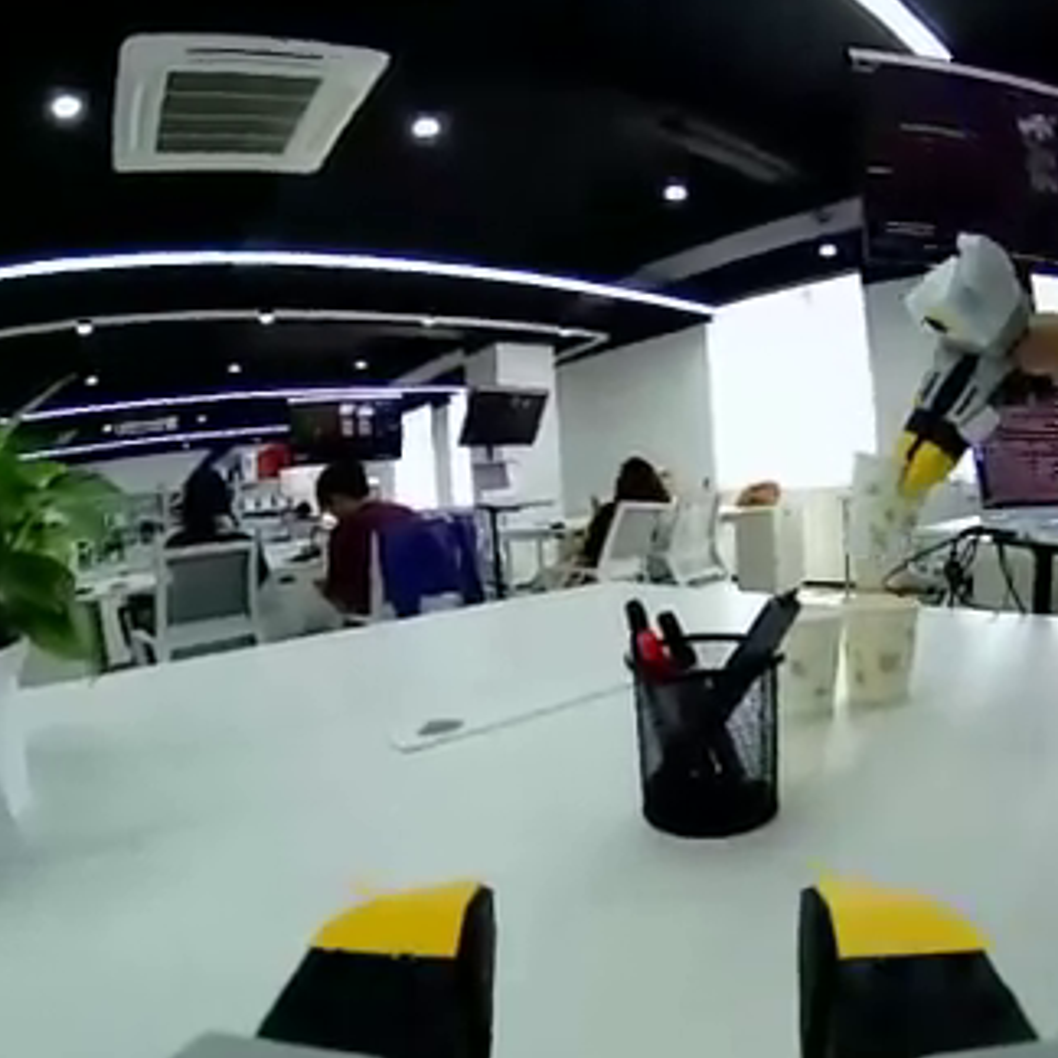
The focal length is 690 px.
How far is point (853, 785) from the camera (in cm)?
40.9
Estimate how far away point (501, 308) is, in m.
5.180
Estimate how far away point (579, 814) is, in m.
0.400
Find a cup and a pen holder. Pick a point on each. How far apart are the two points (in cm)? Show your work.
Cup: pixel (880, 622), depth ≈ 53.1 cm
Pen holder: pixel (703, 729), depth ≈ 35.1 cm
Difference across the image ≈ 17.0 cm
Depth difference = 53.1 − 35.1 = 18.0 cm
Total distance = √(difference across the image² + depth difference²) = √(17.0² + 18.0²) = 24.8 cm
